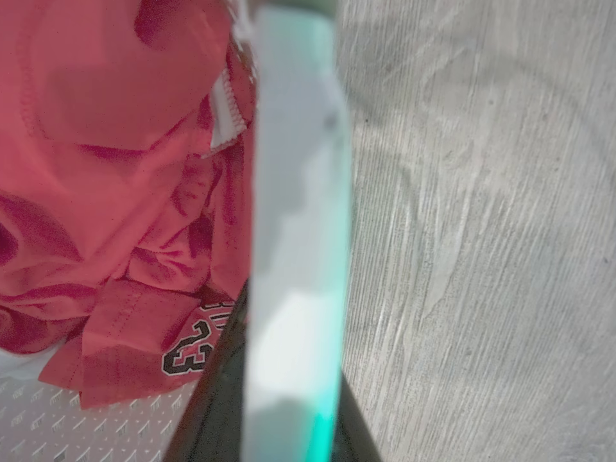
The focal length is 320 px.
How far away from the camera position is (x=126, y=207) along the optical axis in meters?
0.154

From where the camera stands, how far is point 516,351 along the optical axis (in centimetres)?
23.5

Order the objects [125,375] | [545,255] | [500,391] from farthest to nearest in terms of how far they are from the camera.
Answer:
[500,391]
[545,255]
[125,375]

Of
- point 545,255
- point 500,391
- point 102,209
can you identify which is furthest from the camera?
point 500,391

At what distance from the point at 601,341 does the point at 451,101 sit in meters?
0.195

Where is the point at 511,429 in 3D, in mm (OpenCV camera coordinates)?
(155, 151, 254)

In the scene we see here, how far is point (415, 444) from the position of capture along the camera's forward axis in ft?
0.852

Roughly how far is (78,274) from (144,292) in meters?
0.040

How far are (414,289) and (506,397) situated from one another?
11.2 cm

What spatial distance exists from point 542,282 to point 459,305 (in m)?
0.053

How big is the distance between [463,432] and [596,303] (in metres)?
0.132

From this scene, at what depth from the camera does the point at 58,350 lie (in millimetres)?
192

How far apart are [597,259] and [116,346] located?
1.001 feet

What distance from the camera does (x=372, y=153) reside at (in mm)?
202

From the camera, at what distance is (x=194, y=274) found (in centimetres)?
19.2

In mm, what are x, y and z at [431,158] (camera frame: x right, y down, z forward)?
(75, -44, 204)

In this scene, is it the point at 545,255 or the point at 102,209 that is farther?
the point at 545,255

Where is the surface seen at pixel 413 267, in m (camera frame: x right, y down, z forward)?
(0.069, 0.024, 0.221)

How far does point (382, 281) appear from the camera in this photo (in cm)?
22.4

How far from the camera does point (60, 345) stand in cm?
19.5

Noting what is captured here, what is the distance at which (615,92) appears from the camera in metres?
0.191

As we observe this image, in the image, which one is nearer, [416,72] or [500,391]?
[416,72]

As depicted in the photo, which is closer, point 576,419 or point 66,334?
point 66,334
